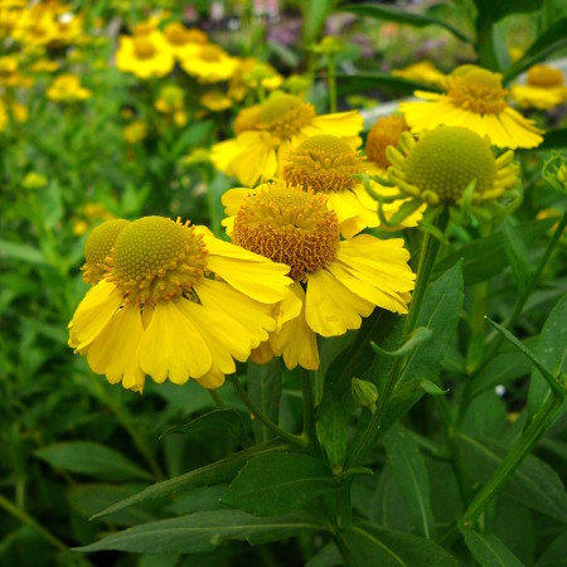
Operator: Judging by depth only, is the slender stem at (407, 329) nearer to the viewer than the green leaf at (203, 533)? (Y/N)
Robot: Y
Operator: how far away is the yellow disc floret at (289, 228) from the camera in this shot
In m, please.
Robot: 0.194 meters, roughly.
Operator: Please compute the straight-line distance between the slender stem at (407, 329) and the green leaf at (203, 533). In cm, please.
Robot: It's about 7.2 centimeters.
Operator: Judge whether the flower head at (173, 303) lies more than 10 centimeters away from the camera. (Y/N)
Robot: Y
